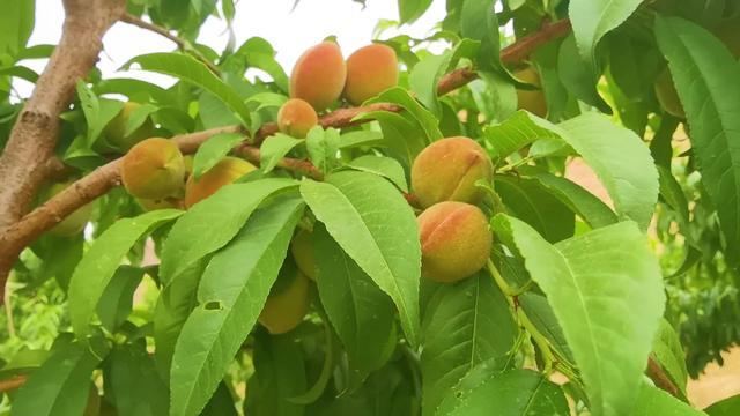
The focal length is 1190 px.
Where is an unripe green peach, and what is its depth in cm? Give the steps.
Position in the image: (453, 240)
Edges: (446, 282), (459, 202)
Span in pixels = √((459 - 446)² + (282 - 202)²) = 81 px
True span ≈ 4.4 cm
Distance = focal length · true span / span in pixels = 1190 · 4.4 / 81 = 64.6 cm
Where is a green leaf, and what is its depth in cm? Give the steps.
Position in the image: (372, 234)
Edges: (335, 173), (416, 342)
Span in pixels = √((416 - 335)² + (342 - 173)²) = 187 px
True span ≈ 9.9 cm
Distance = focal length · true span / span in pixels = 1190 · 9.9 / 187 = 63.0 cm
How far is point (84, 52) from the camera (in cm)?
93.6
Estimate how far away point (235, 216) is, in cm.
65.9
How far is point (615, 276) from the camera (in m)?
0.520
